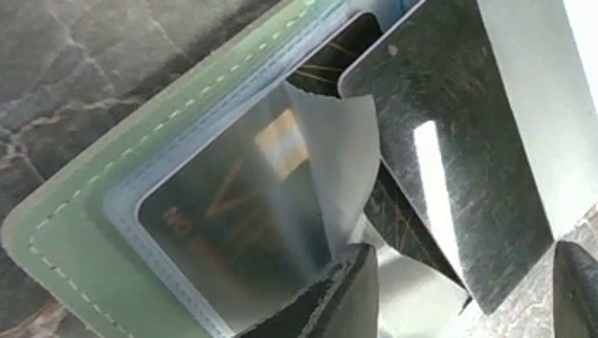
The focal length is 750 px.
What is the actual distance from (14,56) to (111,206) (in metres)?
0.03

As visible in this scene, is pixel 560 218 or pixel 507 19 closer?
pixel 507 19

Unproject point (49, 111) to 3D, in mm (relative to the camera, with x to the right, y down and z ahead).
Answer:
(-35, -8, 117)

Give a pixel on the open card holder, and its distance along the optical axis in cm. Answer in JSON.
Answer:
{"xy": [74, 238], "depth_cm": 12.6}

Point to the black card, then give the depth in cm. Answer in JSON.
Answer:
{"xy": [471, 123], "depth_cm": 15.6}

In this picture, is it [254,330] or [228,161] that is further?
[228,161]

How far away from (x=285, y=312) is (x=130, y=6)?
0.166 ft

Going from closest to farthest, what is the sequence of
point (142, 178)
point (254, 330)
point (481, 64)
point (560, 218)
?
1. point (254, 330)
2. point (142, 178)
3. point (481, 64)
4. point (560, 218)

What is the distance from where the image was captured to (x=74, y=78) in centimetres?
11.8

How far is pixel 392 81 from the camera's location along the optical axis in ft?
0.46

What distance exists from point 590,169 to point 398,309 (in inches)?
2.61

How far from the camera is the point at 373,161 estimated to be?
145 mm

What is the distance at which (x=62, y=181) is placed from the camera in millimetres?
122

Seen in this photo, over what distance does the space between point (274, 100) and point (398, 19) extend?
2.9 centimetres

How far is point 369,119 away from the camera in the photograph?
14.1 cm

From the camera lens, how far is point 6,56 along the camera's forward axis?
0.367 ft

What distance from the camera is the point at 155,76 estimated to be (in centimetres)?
12.4

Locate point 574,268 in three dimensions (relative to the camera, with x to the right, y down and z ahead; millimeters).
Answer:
(46, 17, 119)

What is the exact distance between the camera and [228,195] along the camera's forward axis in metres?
0.14
